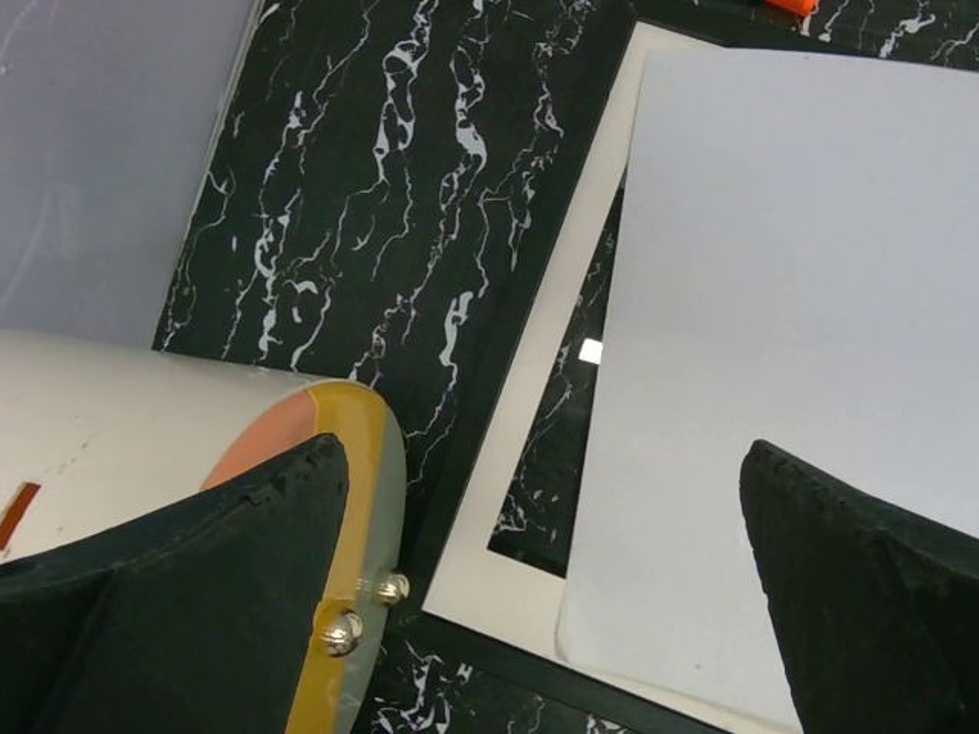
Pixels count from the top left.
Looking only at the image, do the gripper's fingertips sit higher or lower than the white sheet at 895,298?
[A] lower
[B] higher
A
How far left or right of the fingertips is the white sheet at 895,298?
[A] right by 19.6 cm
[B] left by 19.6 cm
A
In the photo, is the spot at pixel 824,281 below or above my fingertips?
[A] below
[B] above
B
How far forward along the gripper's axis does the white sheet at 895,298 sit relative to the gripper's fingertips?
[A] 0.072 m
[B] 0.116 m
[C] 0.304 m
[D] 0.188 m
D
